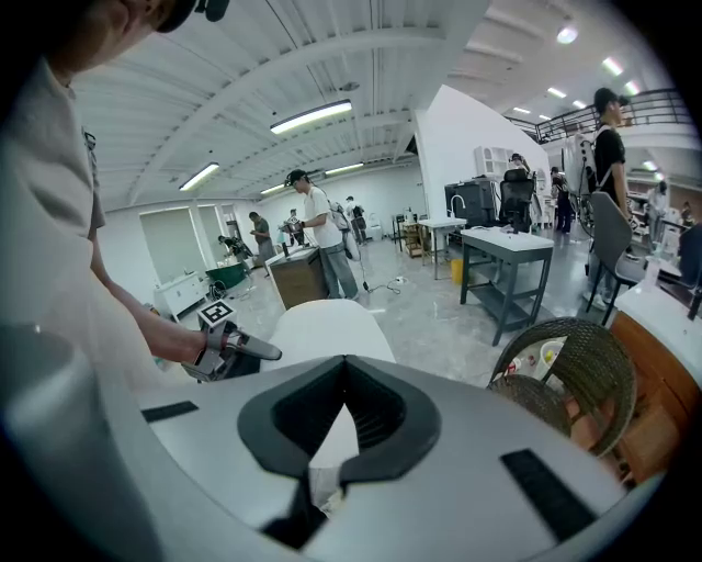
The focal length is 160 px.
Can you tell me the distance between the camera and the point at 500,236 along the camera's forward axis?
100.5 centimetres

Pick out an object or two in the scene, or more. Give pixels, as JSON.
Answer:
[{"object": "chair", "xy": [575, 368]}, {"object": "cushion", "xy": [329, 321]}]

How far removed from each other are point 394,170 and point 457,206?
367.6 cm

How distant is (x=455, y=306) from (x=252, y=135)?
13.466 feet

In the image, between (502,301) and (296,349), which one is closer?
(296,349)

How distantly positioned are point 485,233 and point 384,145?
446.2 cm

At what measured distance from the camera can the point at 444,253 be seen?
2435mm

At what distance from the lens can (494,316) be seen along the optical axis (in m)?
1.275

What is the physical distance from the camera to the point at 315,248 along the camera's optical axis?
2.063m

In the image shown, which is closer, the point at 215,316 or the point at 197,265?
the point at 215,316

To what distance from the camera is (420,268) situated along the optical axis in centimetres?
276.1

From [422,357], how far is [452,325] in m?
0.481

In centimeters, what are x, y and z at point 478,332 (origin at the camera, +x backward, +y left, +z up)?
(-118.9, -113.3, -47.6)

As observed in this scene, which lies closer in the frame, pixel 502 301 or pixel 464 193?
pixel 502 301

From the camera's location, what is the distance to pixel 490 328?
1.166 m

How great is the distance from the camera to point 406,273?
2684 millimetres

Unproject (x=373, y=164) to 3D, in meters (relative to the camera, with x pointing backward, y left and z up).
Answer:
(-4.734, -0.804, 3.674)

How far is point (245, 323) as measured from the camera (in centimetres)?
218.5
